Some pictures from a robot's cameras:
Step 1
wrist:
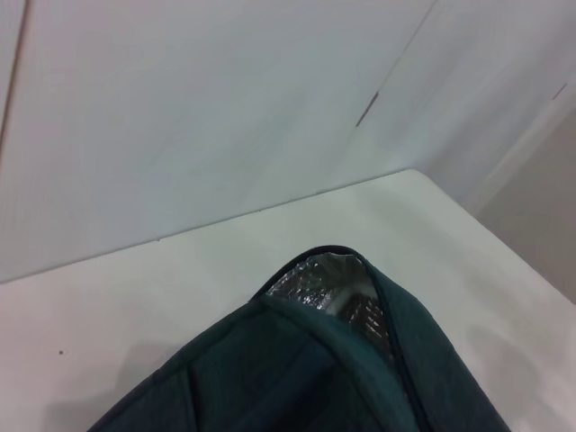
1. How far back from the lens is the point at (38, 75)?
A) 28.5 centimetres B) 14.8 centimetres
A)
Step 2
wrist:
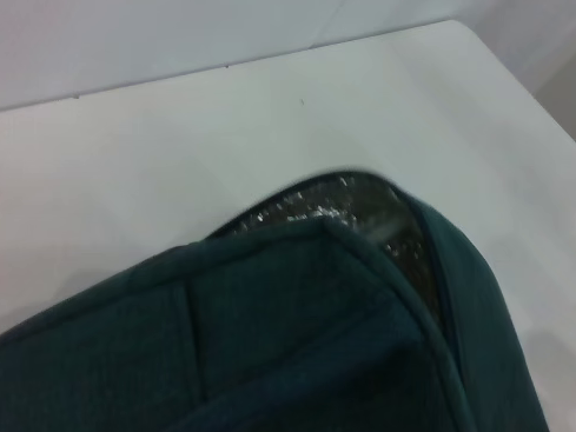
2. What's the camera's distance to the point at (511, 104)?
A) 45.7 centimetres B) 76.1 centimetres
B)
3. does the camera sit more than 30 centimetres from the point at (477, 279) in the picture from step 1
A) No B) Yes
B)
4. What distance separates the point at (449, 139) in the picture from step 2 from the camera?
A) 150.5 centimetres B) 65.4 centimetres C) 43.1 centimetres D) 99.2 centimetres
B)
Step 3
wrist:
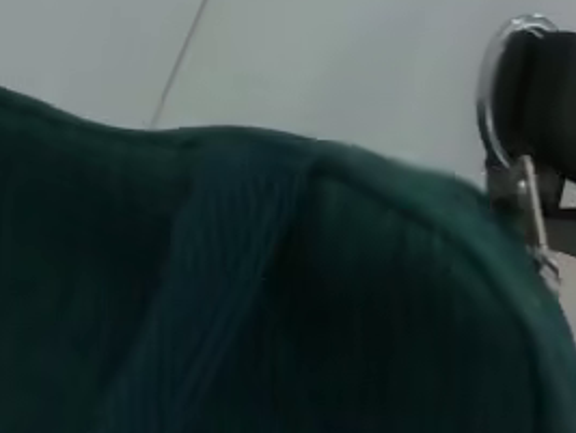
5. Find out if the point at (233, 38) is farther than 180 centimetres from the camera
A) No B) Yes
A)
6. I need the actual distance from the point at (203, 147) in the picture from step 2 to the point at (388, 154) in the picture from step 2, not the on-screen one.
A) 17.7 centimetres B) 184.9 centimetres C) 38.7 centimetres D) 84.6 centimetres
A)
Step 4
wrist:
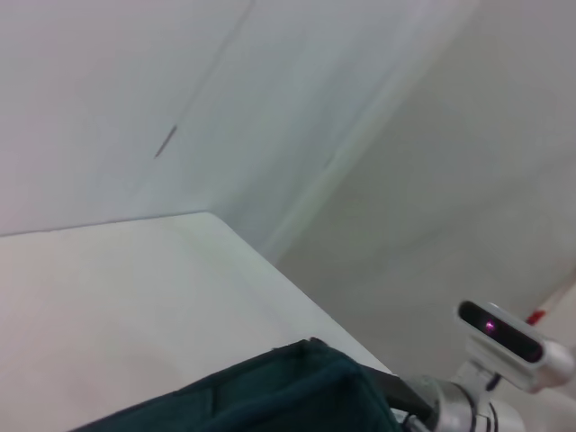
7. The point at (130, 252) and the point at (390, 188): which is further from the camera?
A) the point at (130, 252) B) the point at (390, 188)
B)
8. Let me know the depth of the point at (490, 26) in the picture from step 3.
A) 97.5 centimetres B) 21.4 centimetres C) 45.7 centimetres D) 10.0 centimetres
A)
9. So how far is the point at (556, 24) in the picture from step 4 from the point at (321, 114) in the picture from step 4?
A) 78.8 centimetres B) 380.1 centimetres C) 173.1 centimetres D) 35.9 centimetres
A)
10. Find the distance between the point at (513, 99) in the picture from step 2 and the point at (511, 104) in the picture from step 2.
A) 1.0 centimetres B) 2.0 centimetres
A)
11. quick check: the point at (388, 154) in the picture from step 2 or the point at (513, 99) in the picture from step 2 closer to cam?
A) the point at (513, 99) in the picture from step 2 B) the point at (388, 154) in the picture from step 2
B)
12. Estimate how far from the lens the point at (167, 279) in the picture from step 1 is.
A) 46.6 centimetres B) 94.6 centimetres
A)
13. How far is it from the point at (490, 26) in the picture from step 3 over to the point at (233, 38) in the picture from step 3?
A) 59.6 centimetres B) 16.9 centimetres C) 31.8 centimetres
C)
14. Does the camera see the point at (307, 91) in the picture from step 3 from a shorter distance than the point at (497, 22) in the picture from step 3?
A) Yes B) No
A)
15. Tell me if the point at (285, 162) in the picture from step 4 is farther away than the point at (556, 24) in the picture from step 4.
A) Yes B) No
B)
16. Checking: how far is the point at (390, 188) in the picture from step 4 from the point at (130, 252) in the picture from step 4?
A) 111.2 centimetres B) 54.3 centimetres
A)
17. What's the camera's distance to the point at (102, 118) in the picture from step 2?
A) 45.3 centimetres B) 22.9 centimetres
A)
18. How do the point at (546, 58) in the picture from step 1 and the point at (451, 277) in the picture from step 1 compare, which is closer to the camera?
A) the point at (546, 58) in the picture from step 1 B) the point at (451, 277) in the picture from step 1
B)
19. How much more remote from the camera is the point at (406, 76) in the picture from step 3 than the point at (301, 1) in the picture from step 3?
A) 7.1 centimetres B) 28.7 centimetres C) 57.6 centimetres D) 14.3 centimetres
D)
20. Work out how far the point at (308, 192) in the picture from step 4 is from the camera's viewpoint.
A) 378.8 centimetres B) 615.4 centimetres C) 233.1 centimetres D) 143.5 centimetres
D)
